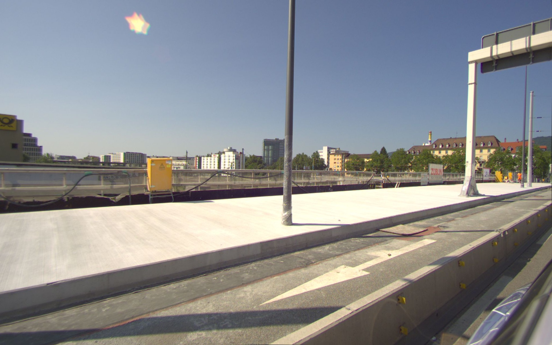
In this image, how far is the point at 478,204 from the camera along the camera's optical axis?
44.6 ft

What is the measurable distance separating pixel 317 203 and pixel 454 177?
25725 millimetres

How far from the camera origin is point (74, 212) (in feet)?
23.8

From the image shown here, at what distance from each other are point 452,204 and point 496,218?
2307 mm

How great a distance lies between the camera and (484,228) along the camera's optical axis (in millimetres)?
7545

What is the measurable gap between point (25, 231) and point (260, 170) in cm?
861

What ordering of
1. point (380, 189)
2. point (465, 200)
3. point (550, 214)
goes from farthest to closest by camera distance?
point (380, 189) > point (465, 200) > point (550, 214)

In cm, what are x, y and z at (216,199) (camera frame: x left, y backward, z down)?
(207, -1053, 106)

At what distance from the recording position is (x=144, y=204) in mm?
8825

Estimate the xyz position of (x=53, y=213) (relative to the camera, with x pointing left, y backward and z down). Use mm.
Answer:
(5350, -6966, 1048)

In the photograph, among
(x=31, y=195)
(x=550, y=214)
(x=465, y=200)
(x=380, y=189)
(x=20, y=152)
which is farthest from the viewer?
(x=20, y=152)

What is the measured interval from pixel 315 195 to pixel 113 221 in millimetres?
8313

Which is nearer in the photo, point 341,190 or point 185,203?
point 185,203

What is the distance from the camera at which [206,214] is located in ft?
24.4

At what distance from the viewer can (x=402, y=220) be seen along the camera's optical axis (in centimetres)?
865

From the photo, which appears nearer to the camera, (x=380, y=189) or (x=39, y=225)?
(x=39, y=225)

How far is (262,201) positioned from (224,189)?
2.02 metres

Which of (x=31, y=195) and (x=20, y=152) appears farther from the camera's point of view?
(x=20, y=152)

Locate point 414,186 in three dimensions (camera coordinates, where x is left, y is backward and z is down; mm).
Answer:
(-10096, -20322, 1185)

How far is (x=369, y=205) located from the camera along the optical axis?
9983 mm

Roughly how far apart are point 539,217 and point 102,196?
1209 centimetres

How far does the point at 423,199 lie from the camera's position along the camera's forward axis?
1249 centimetres

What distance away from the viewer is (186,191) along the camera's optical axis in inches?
416
